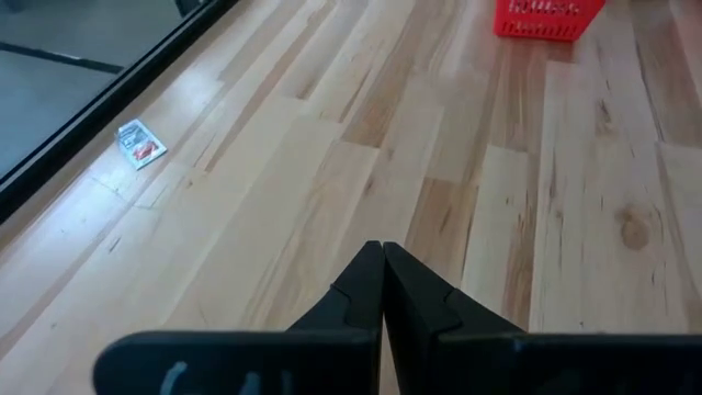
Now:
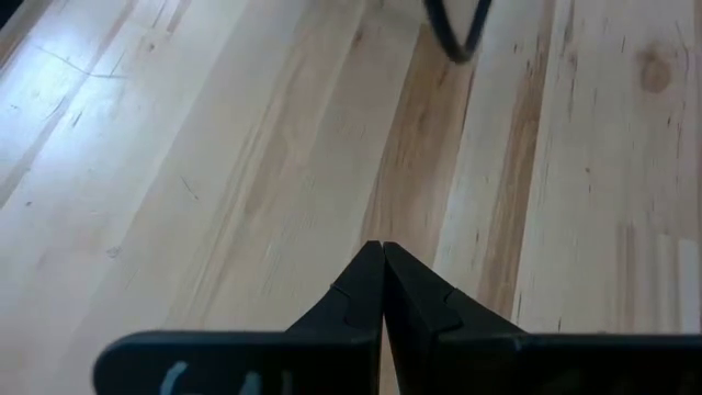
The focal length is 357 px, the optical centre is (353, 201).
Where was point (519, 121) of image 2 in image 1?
[514, 271]
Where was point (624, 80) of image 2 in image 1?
[607, 237]
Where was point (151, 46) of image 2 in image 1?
[190, 183]
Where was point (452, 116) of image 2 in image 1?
[452, 264]
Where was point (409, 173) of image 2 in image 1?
hidden
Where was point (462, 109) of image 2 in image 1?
[461, 257]
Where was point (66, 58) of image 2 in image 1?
[115, 190]
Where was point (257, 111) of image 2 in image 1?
[275, 248]
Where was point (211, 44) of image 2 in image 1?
[241, 184]
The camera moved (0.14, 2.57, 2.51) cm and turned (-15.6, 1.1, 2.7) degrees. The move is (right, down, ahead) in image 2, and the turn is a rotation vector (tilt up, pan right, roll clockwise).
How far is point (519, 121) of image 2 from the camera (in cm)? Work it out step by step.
Same point in image 1: (514, 271)
Lens distortion: small
With the camera's turn undone = (514, 271) rotated by (15.6, -1.1, -2.7) degrees = (505, 165)
Disparity in y = 165 - 121 = 44 px
Pixels from centre = 165 - 201 = -36 px
Depth = (focal length * move down - pixels from centre * move ahead) / disparity = (357 * 2.57 - (-36) * 2.51) / 44 = (917.49 - (-90.36)) / 44 = 1007.85 / 44 = 22.9 cm
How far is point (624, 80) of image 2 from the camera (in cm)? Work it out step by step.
Same point in image 1: (607, 237)
Lens distortion: small
With the camera's turn undone = (607, 237) rotated by (15.6, -1.1, -2.7) degrees = (599, 127)
Disparity in y = 127 - 80 = 47 px
Pixels from centre = 127 - 201 = -74 px
Depth = (focal length * move down - pixels from centre * move ahead) / disparity = (357 * 2.57 - (-74) * 2.51) / 47 = (917.49 - (-185.74)) / 47 = 1103.23 / 47 = 23.5 cm
